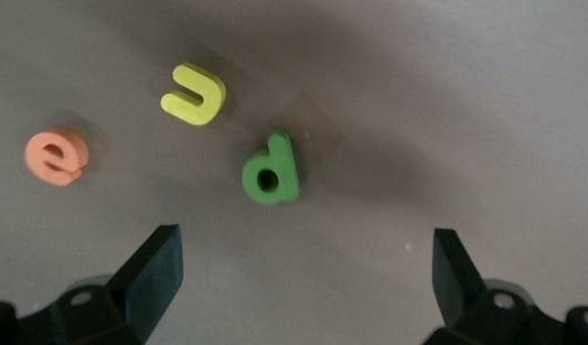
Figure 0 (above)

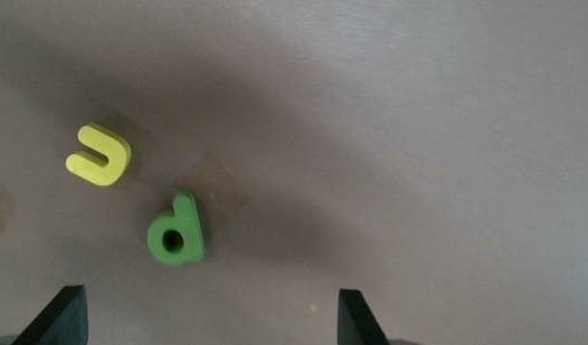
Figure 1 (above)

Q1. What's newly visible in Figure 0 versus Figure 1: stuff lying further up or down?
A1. down

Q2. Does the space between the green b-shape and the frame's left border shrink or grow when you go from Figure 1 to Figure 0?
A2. grow

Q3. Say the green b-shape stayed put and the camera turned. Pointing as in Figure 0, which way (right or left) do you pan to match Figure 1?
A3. right

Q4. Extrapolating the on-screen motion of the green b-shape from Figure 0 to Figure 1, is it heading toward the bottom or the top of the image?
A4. the bottom

